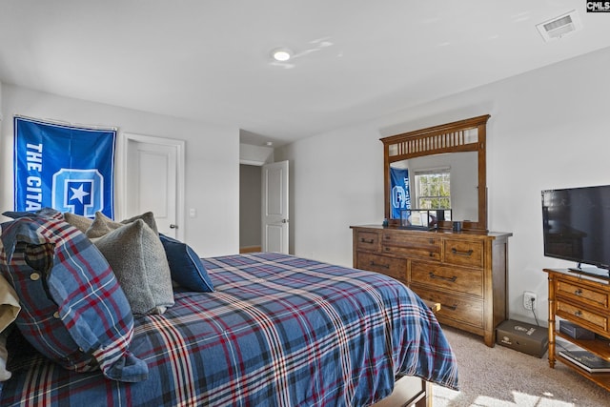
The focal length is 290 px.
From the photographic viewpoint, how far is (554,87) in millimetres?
2613

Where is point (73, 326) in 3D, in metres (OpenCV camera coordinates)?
(-0.56, 0.30, 0.71)

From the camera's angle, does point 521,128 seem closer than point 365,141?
Yes

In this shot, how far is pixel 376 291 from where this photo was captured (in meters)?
1.44

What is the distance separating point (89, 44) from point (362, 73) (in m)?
2.27

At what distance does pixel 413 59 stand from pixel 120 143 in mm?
3461

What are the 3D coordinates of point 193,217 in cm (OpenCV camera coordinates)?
(-161, 21, 423)

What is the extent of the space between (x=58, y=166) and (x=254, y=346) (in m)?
3.54

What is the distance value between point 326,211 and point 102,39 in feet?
11.8

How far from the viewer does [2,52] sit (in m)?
2.40

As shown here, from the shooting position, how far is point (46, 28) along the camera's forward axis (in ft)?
6.77

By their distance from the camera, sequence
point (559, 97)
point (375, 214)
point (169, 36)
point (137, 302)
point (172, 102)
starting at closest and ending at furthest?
point (137, 302), point (169, 36), point (559, 97), point (172, 102), point (375, 214)

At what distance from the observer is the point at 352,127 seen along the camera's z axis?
4539 mm

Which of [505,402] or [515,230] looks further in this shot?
[515,230]

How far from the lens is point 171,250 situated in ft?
4.42

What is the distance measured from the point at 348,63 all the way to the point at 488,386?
104 inches

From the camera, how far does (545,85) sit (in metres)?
2.66

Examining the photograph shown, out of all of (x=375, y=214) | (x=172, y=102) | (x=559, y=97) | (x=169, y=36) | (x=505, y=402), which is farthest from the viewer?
(x=375, y=214)

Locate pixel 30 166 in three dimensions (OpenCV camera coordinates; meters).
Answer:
(-2.88, -0.39, 3.10)

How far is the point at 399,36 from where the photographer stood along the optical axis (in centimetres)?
217

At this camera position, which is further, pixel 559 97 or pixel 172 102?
pixel 172 102

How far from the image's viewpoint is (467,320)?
266 cm

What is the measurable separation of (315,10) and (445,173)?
224 cm
